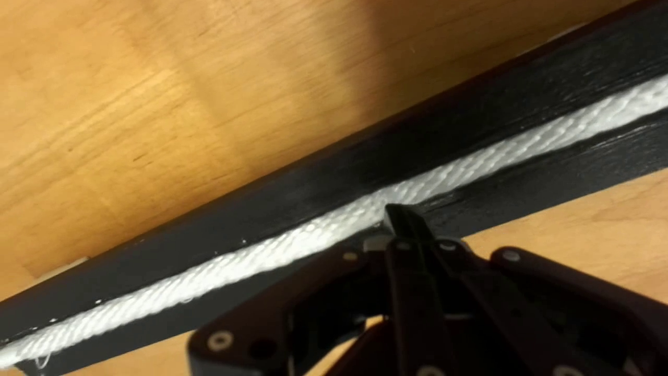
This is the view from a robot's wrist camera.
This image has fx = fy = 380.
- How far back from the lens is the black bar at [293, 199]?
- Approximately 18.7 centimeters
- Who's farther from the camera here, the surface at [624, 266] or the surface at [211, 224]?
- The surface at [624, 266]
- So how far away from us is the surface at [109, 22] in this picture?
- Approximately 21.3 centimeters
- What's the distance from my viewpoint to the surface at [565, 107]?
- Approximately 15.3 centimeters
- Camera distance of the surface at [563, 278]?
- Approximately 10.9 centimeters
